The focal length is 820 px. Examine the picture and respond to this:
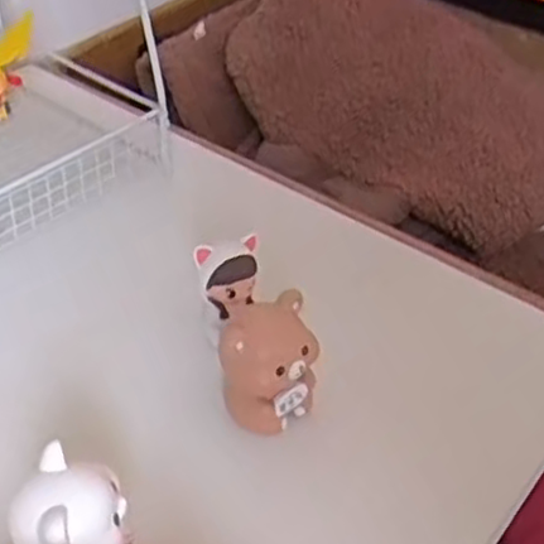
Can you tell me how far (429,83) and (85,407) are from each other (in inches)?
17.25

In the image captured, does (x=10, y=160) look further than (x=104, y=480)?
Yes

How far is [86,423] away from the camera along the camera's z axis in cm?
41.2

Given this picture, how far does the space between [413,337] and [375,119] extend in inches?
9.45

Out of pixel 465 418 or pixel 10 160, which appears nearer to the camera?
pixel 465 418

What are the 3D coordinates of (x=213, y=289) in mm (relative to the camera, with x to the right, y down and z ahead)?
(-31, 10, 444)

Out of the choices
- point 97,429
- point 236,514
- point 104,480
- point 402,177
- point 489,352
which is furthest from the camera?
point 402,177

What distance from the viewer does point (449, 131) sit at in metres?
0.68

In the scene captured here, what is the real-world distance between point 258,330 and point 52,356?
14.6 centimetres

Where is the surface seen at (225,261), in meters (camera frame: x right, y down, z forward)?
(-0.025, -0.005, 0.441)

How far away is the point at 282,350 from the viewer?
1.283ft

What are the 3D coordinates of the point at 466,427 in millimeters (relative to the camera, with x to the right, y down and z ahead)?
(123, 98, 513)

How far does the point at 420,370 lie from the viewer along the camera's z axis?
53.0cm

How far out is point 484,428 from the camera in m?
0.51

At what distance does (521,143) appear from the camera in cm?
67.0

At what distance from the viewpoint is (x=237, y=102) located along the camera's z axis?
74.1 cm

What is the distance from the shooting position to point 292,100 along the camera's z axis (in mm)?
716

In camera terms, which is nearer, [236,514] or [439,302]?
[236,514]

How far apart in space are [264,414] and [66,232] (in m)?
0.19

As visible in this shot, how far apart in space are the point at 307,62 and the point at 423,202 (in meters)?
0.18

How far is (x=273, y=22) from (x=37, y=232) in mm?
336

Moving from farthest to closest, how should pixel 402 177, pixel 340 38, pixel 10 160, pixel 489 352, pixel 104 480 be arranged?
pixel 340 38
pixel 402 177
pixel 10 160
pixel 489 352
pixel 104 480

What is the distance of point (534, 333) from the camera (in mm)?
493
